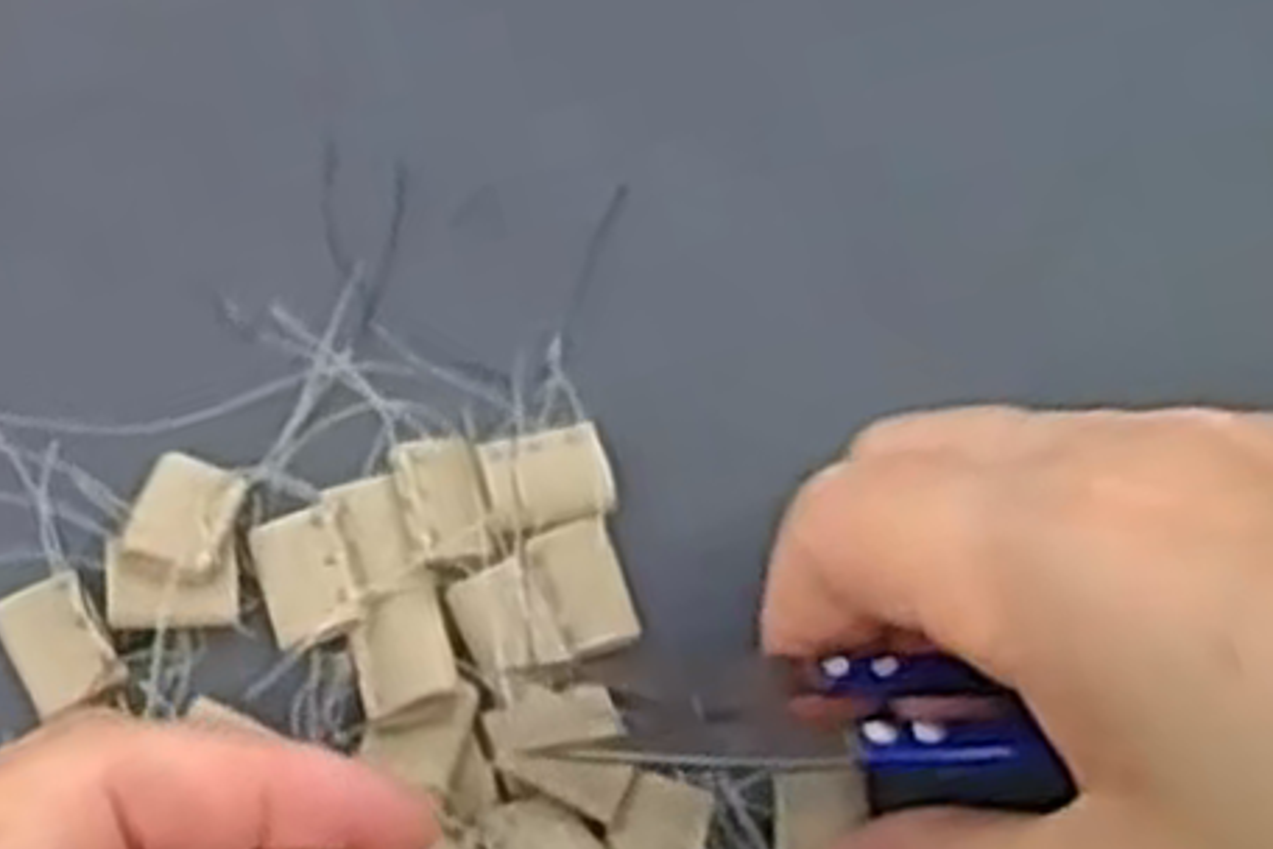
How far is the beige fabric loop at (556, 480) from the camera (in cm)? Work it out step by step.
Edge pixels: (486, 494), (611, 463)
True size ≈ 2.0 cm
Size in pixels = √((611 - 486)² + (494 - 463)²) = 129 px
Focal length ≈ 2060 px
Distance from the camera = focal length × true size / size in pixels = 2060 × 2.0 / 129 = 31.9 cm
